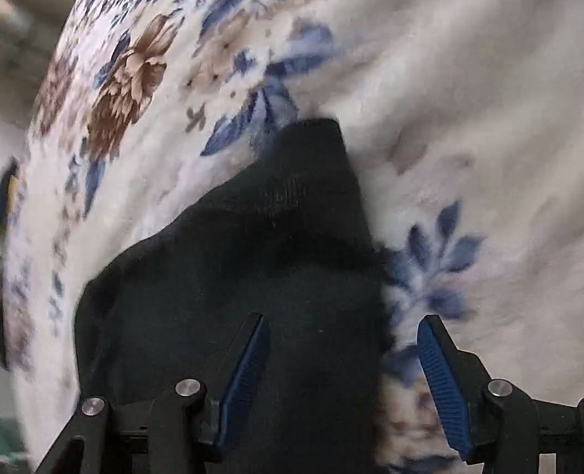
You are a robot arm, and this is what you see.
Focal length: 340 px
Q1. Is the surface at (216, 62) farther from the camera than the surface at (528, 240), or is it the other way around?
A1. surface at (216, 62)

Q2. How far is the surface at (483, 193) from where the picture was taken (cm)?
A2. 13.4

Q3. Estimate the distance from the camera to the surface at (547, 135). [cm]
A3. 11.9

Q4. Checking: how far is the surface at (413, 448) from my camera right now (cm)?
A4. 13.4

